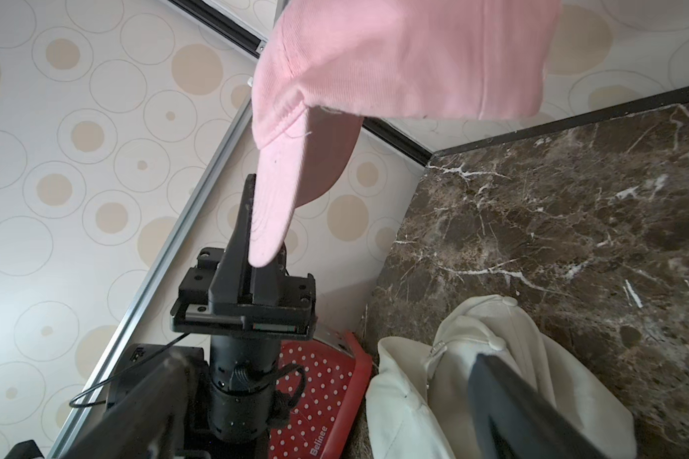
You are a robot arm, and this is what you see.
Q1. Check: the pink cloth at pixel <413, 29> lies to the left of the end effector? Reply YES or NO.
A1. NO

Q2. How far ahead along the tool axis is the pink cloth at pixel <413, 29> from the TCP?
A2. 9.0 centimeters

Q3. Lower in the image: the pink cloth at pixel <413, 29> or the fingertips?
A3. the fingertips

